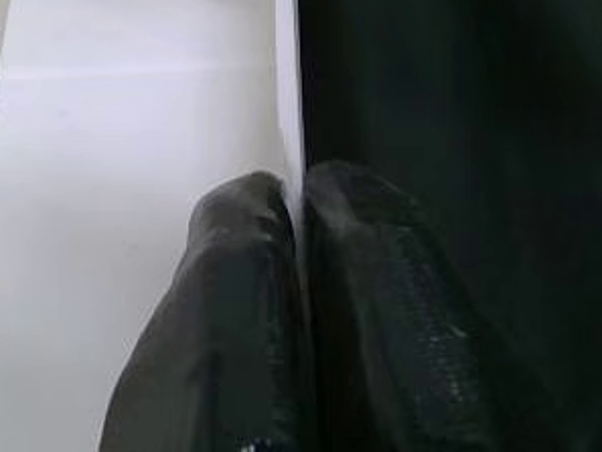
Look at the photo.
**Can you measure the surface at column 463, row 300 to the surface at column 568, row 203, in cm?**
About 8.8 cm

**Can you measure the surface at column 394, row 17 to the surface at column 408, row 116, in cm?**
About 2.4 cm

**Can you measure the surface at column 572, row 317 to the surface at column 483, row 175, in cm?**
About 2.9 cm

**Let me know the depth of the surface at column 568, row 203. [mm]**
About 148 mm

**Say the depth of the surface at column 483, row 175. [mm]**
About 151 mm

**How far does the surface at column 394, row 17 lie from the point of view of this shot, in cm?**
About 16.7 cm

